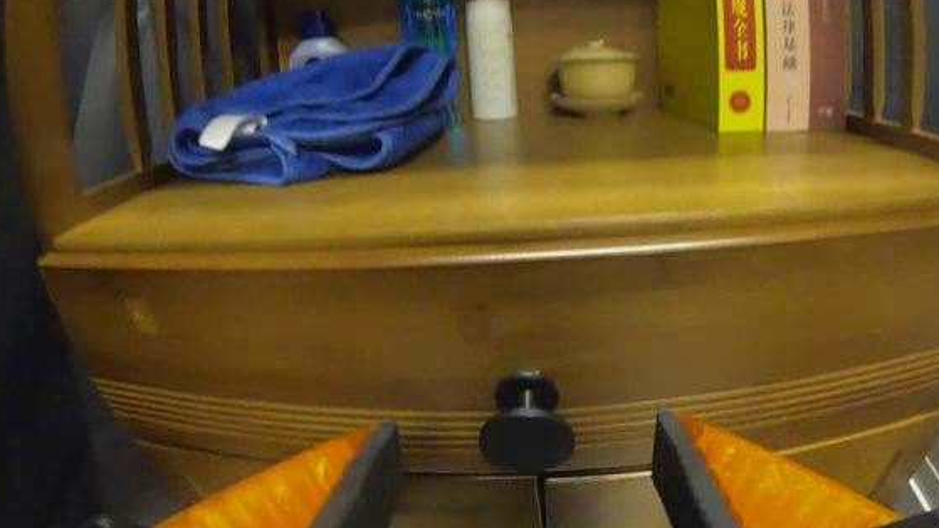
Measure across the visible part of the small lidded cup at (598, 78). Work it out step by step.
Physical size: about 7.6 cm
Edge pixels: (553, 78), (637, 78)
Size in pixels = 637 - 553 = 84 px
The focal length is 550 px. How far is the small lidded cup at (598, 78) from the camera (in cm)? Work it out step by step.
Depth = focal length * physical size / size in pixels = 550 * 7.6 / 84 = 49.8 cm
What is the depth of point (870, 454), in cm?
27.5
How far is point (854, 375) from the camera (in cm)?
25.0
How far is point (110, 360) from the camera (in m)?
0.25
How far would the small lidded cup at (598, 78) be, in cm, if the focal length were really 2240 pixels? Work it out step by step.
Depth = focal length * physical size / size in pixels = 2240 * 7.6 / 84 = 202.7 cm
